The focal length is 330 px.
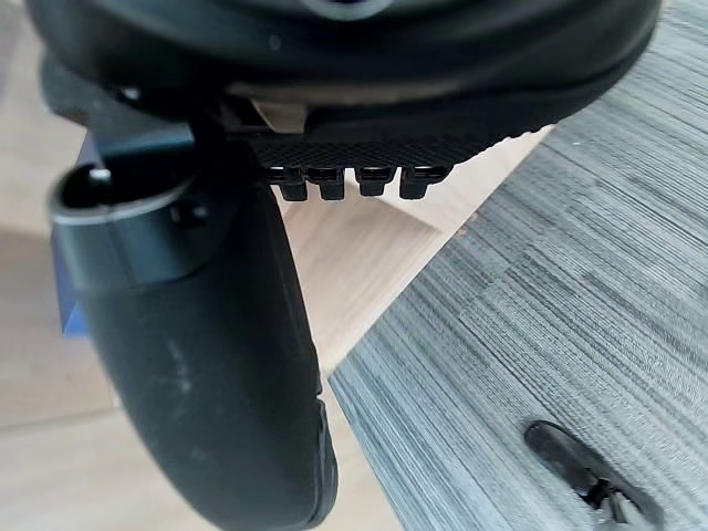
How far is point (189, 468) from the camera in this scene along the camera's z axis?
0.215 ft

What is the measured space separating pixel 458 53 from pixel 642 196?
61.2cm

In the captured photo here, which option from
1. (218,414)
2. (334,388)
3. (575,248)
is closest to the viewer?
(218,414)

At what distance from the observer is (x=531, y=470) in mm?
539

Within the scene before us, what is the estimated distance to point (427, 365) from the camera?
2.176 feet

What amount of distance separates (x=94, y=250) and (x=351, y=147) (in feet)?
0.170

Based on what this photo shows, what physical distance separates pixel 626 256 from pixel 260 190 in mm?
610

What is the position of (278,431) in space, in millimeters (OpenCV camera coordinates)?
(-17, 34, 70)

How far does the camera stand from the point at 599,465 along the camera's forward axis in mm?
487

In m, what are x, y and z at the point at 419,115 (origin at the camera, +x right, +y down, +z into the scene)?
(0.011, -0.029, 0.063)

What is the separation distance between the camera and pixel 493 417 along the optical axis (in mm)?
582

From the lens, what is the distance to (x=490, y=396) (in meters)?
0.590

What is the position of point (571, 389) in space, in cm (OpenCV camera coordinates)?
(33.2, 18.9, 52.2)

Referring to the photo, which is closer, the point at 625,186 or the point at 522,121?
the point at 522,121

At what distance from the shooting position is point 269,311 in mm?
63

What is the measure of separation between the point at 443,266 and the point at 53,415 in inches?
24.47

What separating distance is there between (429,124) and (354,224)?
0.657m

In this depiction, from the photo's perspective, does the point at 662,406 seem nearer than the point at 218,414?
No

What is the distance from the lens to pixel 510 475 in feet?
1.825

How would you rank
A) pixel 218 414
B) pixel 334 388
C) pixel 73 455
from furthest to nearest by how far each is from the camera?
pixel 334 388
pixel 73 455
pixel 218 414

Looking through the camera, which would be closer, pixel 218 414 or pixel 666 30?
pixel 218 414

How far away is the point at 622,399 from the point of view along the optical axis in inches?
19.07

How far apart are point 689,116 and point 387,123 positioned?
2.162ft
